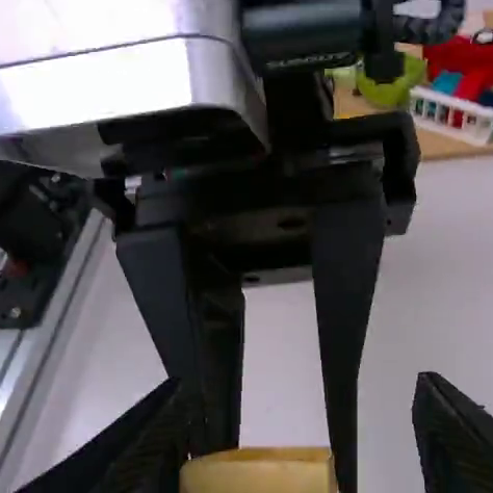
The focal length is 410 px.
lateral gap to the yellow block seen at (260, 473) ... Left 1 cm
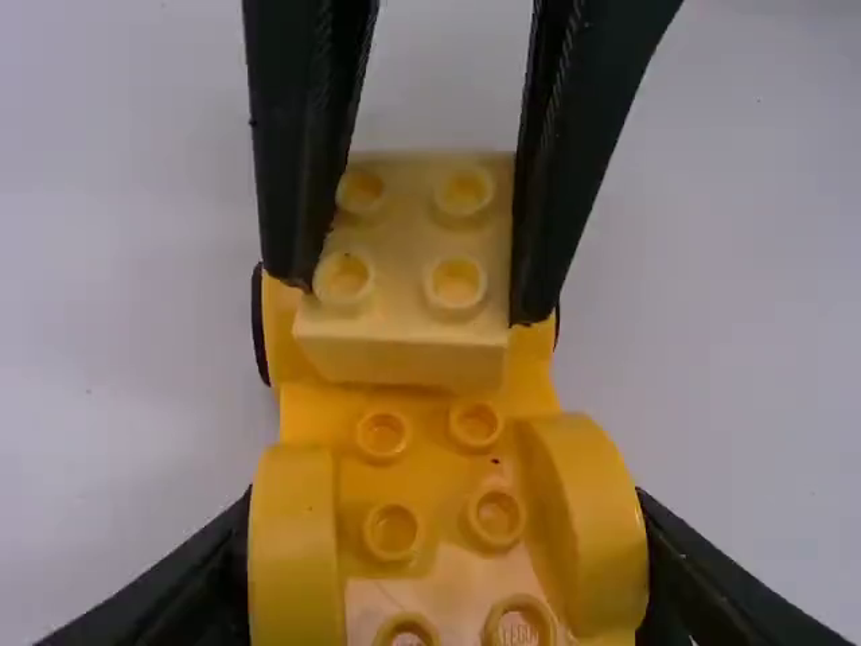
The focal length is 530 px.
lateral gap to the yellow chassis seen at (377, 473) ... Left 1 cm
